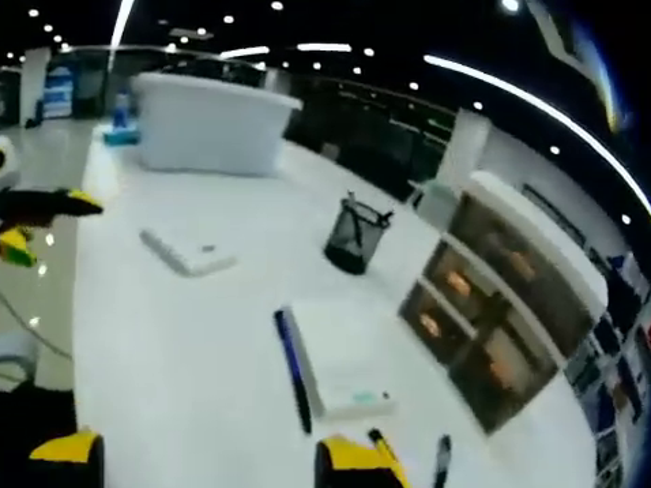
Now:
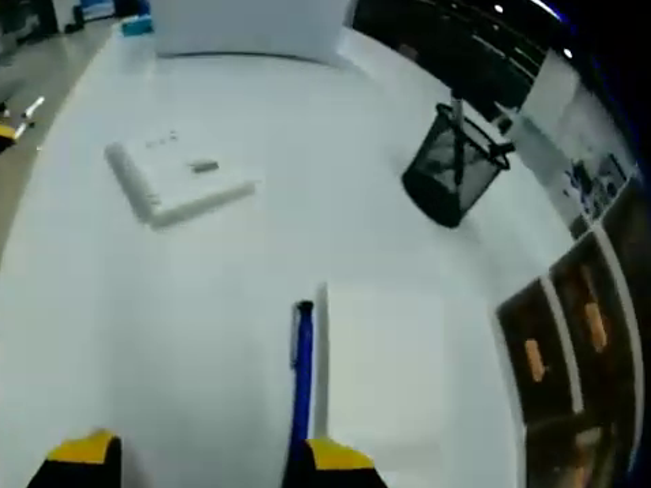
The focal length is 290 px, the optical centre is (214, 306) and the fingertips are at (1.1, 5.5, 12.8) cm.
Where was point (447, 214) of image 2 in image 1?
[356, 267]
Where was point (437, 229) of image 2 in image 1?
[351, 277]
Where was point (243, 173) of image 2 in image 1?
[230, 252]
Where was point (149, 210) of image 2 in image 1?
[184, 267]
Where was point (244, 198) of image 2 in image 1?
[232, 266]
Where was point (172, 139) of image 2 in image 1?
[183, 230]
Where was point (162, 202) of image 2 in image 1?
[191, 263]
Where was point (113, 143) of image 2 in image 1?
[146, 227]
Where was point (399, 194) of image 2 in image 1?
[323, 260]
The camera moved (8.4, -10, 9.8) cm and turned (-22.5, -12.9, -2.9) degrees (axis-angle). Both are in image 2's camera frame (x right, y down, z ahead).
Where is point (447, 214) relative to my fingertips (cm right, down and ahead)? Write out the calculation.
Same point in image 1: (356, 267)
Lens distortion: too large to triangulate
Depth ≈ 19.8 cm
Right of the camera ≈ 22.2 cm
Down from the camera ≈ -8.8 cm
From the fingertips = (right, down, depth) − fingertips = (22.2, -8.8, 19.8) − (1.1, 5.5, 12.8) = (21.1, -14.3, 7.0) cm
Between the fingers? no
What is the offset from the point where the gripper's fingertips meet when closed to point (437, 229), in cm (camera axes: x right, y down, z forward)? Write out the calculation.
Same point in image 1: (351, 277)
Lens distortion: too large to triangulate
Depth ≈ 20.4 cm
Right of the camera ≈ 21.0 cm
Down from the camera ≈ -7.3 cm
From the fingertips = (right, down, depth) − fingertips = (21.0, -7.3, 20.4) − (1.1, 5.5, 12.8) = (19.9, -12.8, 7.6) cm
Between the fingers? no
